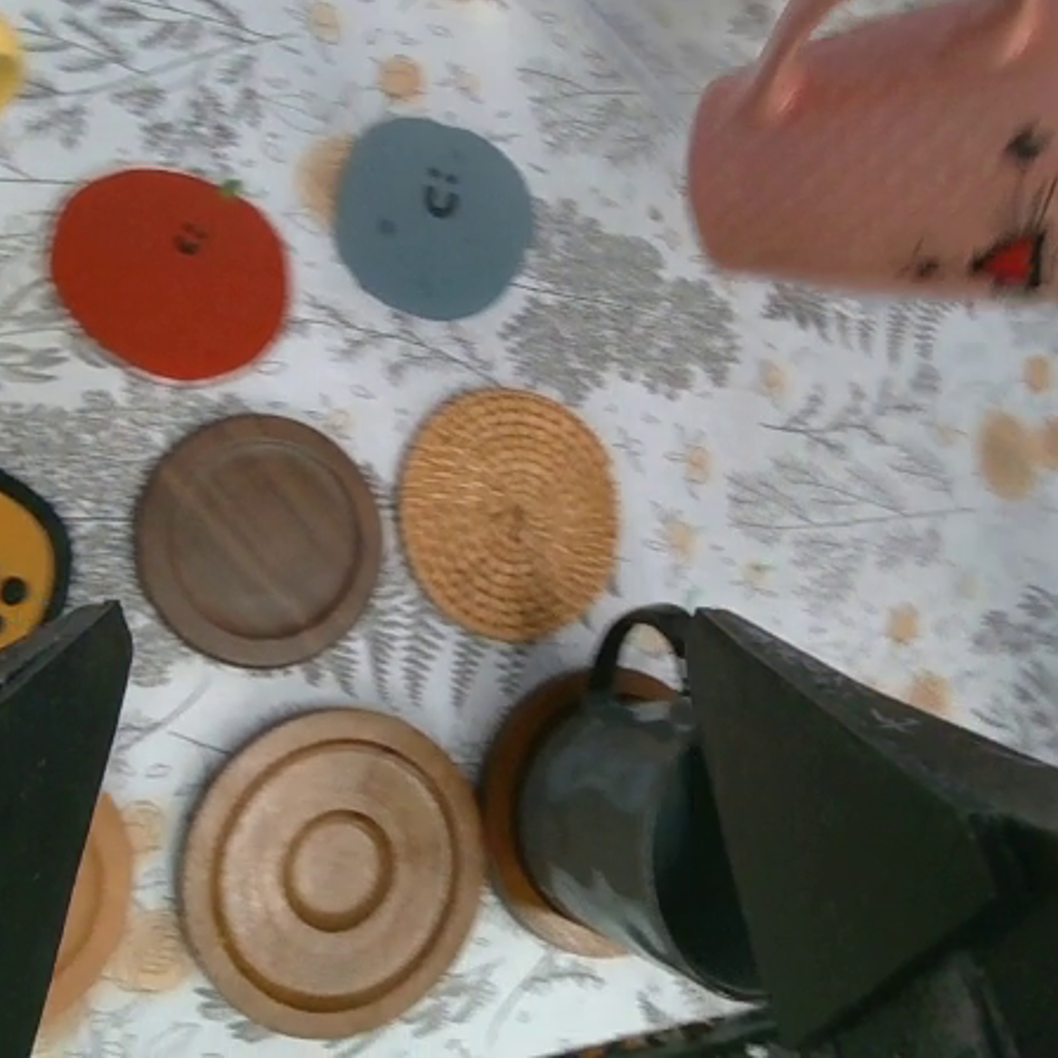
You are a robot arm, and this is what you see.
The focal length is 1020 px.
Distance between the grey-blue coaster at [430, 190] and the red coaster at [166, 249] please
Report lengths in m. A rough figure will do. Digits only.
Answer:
0.11
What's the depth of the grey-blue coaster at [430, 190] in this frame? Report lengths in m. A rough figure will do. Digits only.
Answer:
0.41
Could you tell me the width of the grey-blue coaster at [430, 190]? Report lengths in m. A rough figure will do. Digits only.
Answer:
0.08
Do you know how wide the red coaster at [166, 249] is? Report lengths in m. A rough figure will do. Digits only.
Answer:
0.08
